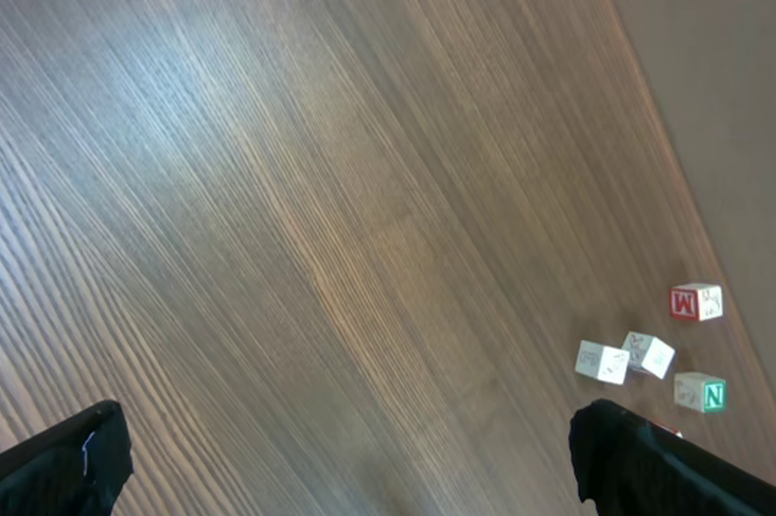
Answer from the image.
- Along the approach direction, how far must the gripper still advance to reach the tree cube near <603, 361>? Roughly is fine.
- Close to 10 in.
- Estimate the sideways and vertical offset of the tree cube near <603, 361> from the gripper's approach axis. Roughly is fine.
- Move the gripper 8 in to the right and 7 in down.
